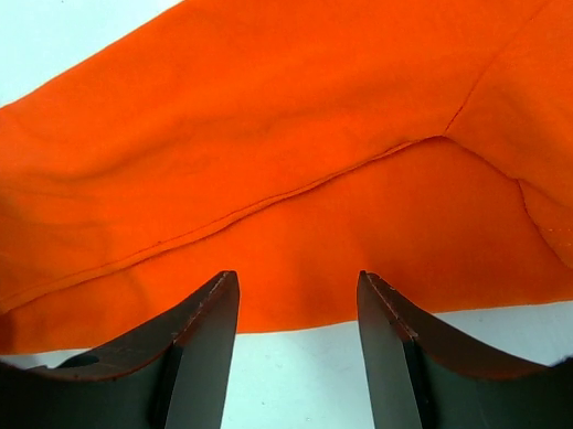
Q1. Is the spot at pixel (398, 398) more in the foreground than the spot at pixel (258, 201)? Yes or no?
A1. yes

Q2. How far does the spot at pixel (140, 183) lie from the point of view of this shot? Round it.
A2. 24 centimetres

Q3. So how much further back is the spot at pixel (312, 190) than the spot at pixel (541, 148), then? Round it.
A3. 5 centimetres

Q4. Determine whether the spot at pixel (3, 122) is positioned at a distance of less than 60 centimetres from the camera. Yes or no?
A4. yes

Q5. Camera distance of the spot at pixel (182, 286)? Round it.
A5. 25 centimetres

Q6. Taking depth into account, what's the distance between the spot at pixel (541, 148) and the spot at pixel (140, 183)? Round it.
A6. 20 centimetres

